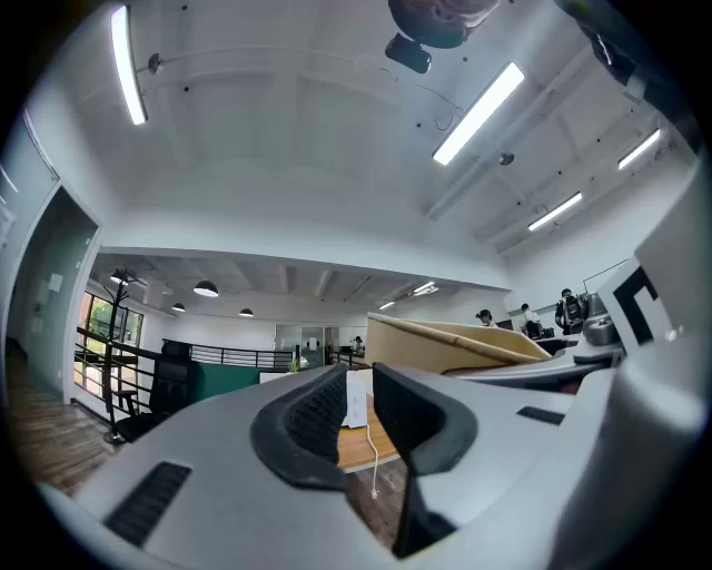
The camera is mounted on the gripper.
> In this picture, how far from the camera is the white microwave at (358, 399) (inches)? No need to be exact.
31 in.
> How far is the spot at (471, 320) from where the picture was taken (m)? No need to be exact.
4.86 m.
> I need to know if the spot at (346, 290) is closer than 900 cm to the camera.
Yes.
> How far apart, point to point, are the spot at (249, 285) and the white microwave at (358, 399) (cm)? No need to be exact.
652 cm.
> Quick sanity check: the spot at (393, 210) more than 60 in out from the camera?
Yes.
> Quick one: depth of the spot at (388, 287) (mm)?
6393 mm.
